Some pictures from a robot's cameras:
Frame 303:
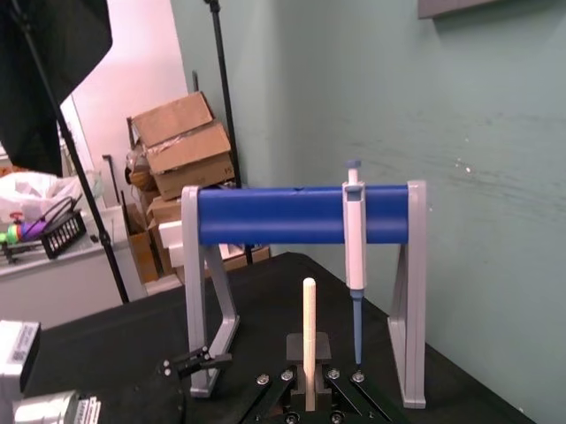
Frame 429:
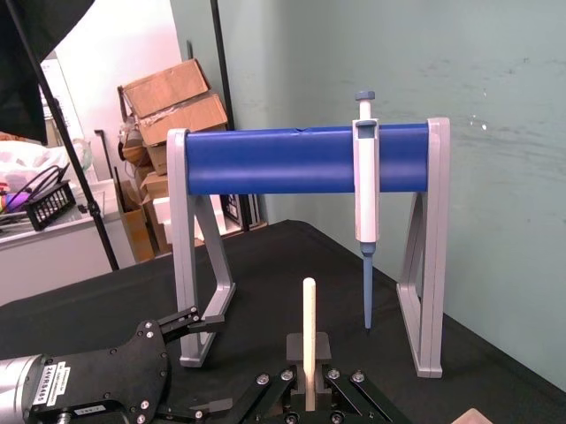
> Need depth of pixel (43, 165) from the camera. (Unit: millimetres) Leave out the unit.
1131
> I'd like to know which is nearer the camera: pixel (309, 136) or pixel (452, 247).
pixel (309, 136)
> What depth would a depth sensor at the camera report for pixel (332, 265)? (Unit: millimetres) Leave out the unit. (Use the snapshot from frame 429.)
616
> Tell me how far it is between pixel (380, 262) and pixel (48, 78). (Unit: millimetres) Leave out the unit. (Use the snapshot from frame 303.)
1040
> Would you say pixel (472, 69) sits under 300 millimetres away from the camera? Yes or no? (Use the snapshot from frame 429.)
No
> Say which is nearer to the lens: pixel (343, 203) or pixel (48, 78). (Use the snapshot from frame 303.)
pixel (343, 203)
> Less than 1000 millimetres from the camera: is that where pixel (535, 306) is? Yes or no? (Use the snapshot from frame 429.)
Yes
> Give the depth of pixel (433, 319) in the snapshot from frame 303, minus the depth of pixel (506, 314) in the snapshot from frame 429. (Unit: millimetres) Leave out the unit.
186
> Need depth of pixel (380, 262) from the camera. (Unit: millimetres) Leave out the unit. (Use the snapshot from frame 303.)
1021
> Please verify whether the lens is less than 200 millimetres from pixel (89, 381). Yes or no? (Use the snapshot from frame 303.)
No
